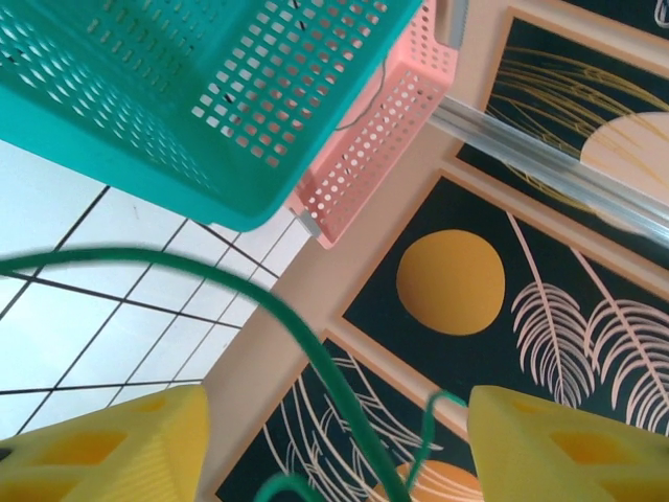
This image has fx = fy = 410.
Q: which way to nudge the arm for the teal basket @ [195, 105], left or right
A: Left
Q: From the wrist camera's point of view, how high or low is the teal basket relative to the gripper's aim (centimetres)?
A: Up by 3.5 cm
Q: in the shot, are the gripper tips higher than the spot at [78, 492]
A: Yes
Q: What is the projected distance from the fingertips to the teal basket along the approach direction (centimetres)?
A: 25.0 cm
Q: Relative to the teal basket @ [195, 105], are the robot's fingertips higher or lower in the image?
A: Lower
